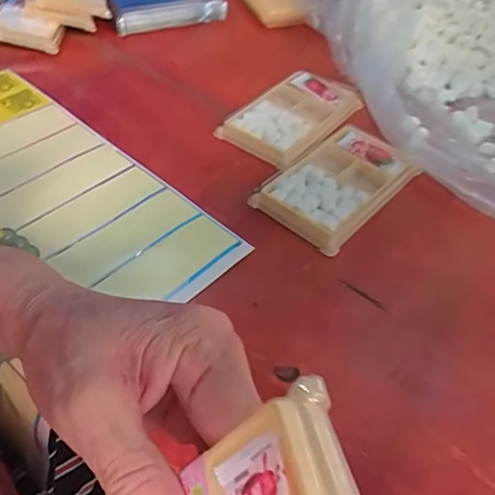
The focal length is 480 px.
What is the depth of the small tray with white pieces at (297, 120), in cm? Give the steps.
Edge pixels: (213, 134), (362, 103)
Physical span ≈ 14.6 cm
Span in the image = sqrt((362 - 213)^2 + (134 - 103)^2) = 152 px
Distance = focal length * physical span / span in the image = 480 * 14.6 / 152 = 46.1 cm
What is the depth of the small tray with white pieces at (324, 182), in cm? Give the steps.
Edge pixels: (289, 229), (382, 139)
Physical span ≈ 10.6 cm
Span in the image = sqrt((382 - 289)^2 + (229 - 139)^2) = 129 px
Distance = focal length * physical span / span in the image = 480 * 10.6 / 129 = 39.4 cm
